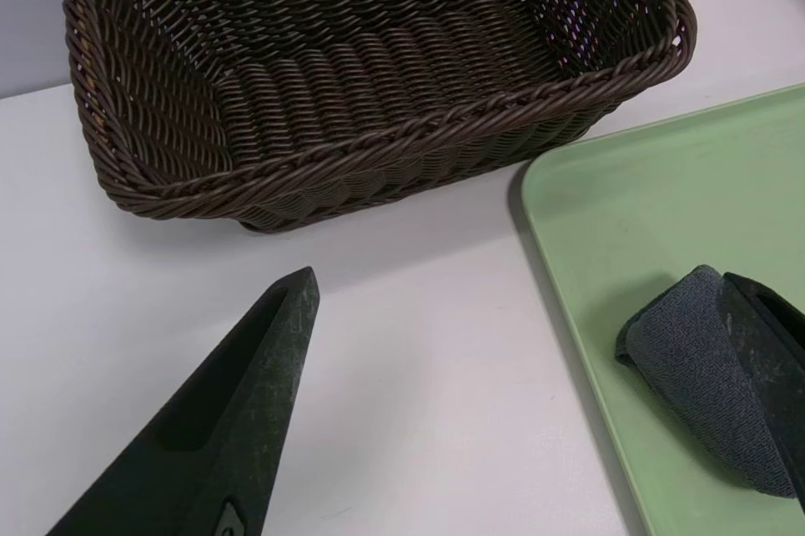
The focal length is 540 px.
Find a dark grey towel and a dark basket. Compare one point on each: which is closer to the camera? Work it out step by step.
Dark grey towel: pixel (672, 344), depth ~ 25.7 cm
Dark basket: pixel (279, 113), depth ~ 35.7 cm
Depths: 25.7 < 35.7
Answer: dark grey towel
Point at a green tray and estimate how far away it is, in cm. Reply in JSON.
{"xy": [765, 186], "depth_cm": 34.5}
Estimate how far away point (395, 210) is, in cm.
34.6
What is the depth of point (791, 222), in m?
0.34
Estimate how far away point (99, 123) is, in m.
0.25
